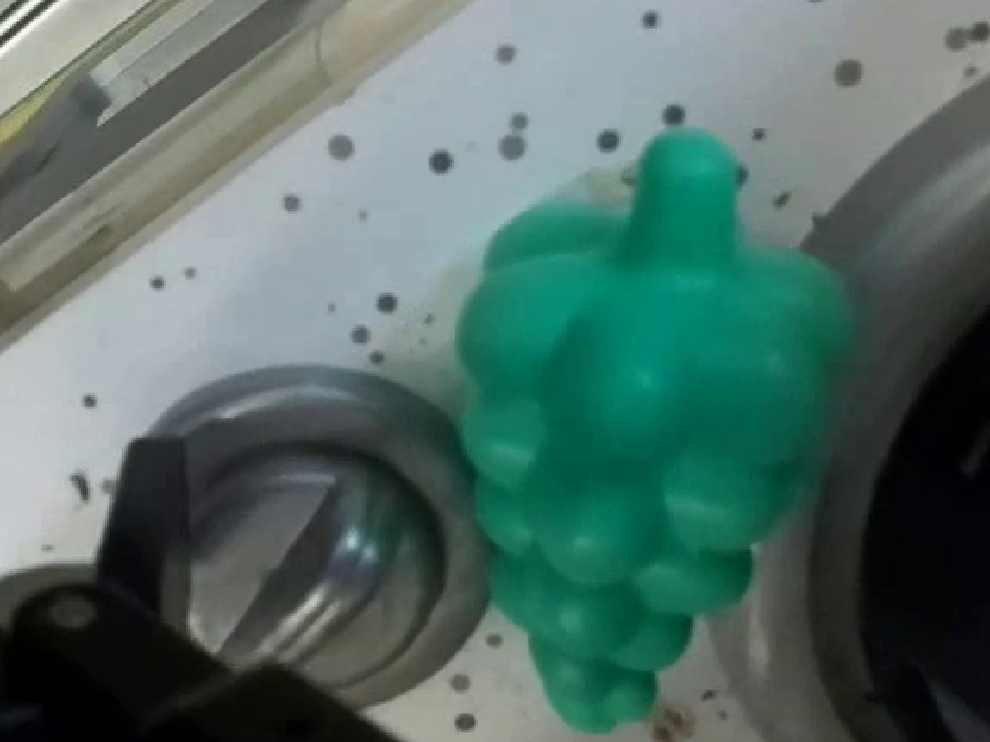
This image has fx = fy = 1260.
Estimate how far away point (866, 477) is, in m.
0.149
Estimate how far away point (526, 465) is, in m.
0.142
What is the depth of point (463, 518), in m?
0.164
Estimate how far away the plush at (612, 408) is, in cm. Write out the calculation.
Physical size ≈ 4.1 cm
Edge pixels: (469, 294), (770, 534)
Apparent size = sqrt((770 - 469)^2 + (534 - 294)^2) = 385 px
Distance = focal length * physical size / apparent size = 1260 * 4.1 / 385 = 13.4 cm
